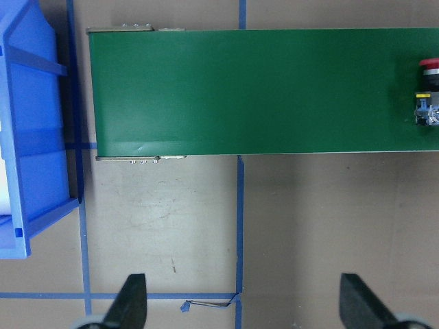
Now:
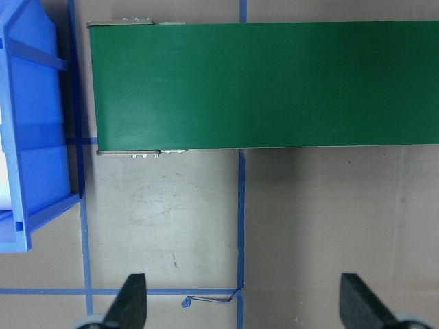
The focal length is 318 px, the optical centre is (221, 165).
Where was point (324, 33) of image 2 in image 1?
[322, 40]
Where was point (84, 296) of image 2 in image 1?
[82, 300]
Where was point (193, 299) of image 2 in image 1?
[191, 304]
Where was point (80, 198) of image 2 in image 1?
[79, 203]
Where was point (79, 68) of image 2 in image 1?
[79, 73]
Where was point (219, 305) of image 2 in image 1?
[217, 309]
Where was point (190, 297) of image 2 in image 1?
[189, 302]
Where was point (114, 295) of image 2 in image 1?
[113, 299]
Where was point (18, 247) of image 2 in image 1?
[17, 253]
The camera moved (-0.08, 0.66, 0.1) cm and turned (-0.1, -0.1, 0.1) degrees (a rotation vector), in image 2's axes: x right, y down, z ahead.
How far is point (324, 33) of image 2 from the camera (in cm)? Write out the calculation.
Match in image 1: (322, 40)
Lens distortion: small
Without the rotation = (322, 40) rotated by (0.1, 0.1, -0.1) degrees = (322, 39)
Parallax in y = 39 - 33 = 6 px, too small to triangulate
Estimated depth: about 38.4 cm
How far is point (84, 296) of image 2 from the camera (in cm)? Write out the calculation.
Match in image 1: (82, 300)
Lens distortion: small
Without the rotation = (82, 300) rotated by (0.1, 0.1, -0.1) degrees = (83, 299)
Parallax in y = 299 - 296 = 3 px, too small to triangulate
Estimated depth: about 50.3 cm
